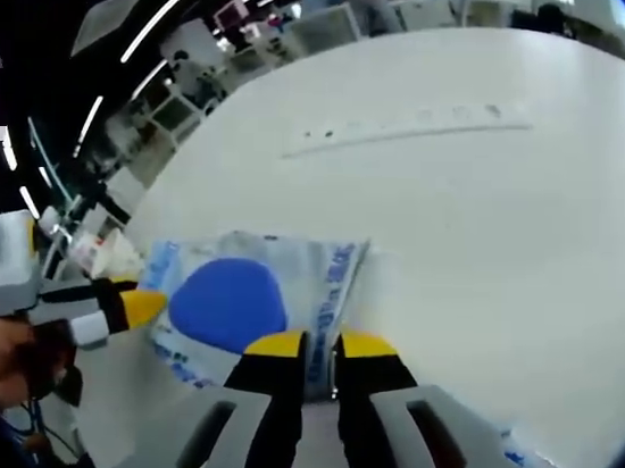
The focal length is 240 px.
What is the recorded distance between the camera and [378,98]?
0.928 ft

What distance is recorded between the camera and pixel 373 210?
0.181m

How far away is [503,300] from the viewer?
10.2 centimetres

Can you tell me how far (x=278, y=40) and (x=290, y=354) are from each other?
15.553ft

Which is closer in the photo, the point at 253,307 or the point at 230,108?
the point at 253,307

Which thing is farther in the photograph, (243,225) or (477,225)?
(243,225)

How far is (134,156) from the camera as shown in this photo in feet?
13.745

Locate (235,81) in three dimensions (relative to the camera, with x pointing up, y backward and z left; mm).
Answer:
(1657, -2144, 847)

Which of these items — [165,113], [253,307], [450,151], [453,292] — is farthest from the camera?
[165,113]

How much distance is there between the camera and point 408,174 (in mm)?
187

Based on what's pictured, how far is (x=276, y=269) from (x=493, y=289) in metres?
0.145

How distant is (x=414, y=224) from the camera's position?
0.159 meters

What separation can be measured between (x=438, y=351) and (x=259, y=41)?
8.789 feet

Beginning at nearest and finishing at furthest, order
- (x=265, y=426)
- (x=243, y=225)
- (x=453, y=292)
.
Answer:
1. (x=265, y=426)
2. (x=453, y=292)
3. (x=243, y=225)

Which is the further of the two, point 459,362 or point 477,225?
point 477,225

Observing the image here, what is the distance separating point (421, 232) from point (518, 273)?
7.5cm

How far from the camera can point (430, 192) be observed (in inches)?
6.57

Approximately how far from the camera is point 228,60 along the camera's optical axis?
6.257ft

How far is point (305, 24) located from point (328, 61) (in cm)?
104.5

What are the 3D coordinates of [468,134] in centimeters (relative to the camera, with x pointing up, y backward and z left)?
(9.5, -18.1, -15.0)

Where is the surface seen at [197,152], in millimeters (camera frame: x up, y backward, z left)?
(181, -476, 261)

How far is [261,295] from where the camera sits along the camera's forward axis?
15.2 centimetres

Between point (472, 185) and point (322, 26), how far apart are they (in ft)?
5.215
